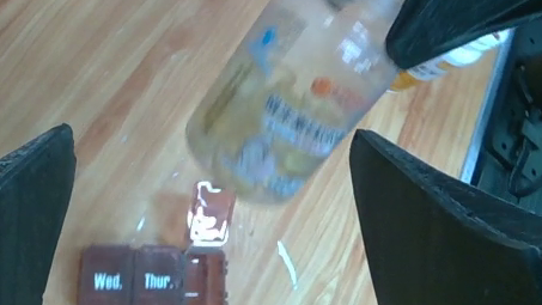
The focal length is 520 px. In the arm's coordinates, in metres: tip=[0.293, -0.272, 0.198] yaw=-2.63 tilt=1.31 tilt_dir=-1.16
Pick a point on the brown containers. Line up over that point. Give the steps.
Brown containers: at (152, 280)
Where the gripper would land: (102, 219)
Offset right in the picture ≈ 0.027 m
Offset up in the picture ≈ -0.034 m
Picture right, in the arm's axes = (cos(yaw), sin(yaw)) = (cos(-2.63), sin(-2.63)) = (-0.872, -0.490)
Picture up, in the arm's axes = (-sin(yaw), cos(yaw)) = (0.490, -0.872)
Move = offset right · picture right + offset up · picture up = 0.027 · (-0.872, -0.490) + (-0.034) · (0.490, -0.872) = (-0.040, 0.016) m
Goal = tip + move = (0.293, -0.272) + (-0.040, 0.016) = (0.253, -0.256) m
Distance to move = √((-0.040)² + 0.016²) = 0.043 m
Lined up to begin with (within 0.02 m)? 0.043 ≥ 0.02, so no
